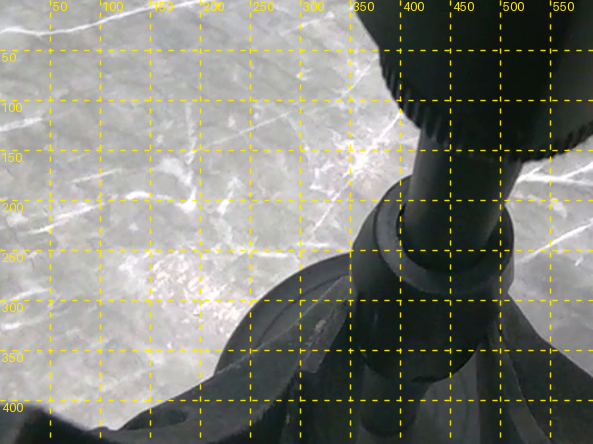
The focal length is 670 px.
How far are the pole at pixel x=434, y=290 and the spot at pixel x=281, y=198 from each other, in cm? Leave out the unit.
16.6

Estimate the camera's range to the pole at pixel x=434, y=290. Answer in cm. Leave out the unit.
9.2

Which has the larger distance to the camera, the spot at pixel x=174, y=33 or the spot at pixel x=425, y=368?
spot at pixel x=174, y=33

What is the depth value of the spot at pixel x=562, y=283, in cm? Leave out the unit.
23.8

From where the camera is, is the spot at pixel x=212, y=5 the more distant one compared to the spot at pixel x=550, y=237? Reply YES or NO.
YES

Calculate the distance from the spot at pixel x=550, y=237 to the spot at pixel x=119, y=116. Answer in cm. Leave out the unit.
17.0

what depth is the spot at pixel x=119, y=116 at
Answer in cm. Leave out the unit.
27.2

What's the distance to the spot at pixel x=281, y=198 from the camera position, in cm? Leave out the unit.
25.6

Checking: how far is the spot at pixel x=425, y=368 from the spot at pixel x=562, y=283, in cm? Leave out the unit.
14.7

